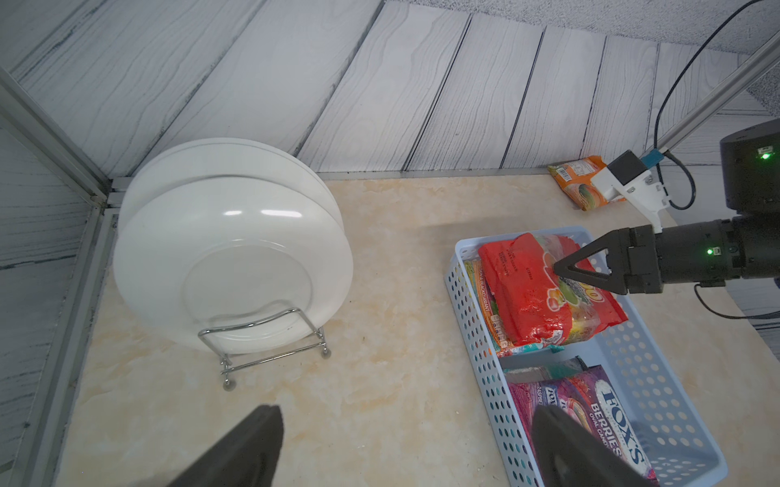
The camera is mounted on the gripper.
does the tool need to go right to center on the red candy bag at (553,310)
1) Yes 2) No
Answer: 1
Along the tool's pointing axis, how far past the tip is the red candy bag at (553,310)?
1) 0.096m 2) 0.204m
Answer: 2
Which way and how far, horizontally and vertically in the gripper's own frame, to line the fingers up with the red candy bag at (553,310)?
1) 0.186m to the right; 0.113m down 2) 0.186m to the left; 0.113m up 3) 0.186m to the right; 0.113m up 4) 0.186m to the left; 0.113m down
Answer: 1
